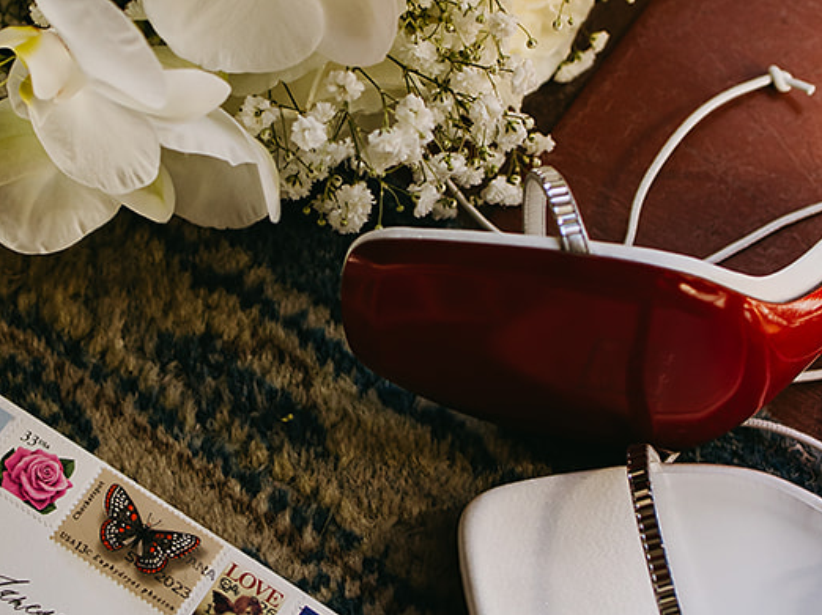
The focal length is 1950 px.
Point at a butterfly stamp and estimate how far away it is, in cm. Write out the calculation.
Pixel: (139, 540)
Endpoints: (76, 502), (202, 581)
Size in pixels = √((202 − 76)² + (581 − 502)²) = 149 px
True size ≈ 4.2 cm
Depth = focal length × true size / size in pixels = 1950 × 4.2 / 149 = 55.0 cm
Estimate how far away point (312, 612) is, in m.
0.549
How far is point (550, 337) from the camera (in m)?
0.511
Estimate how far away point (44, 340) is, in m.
0.572
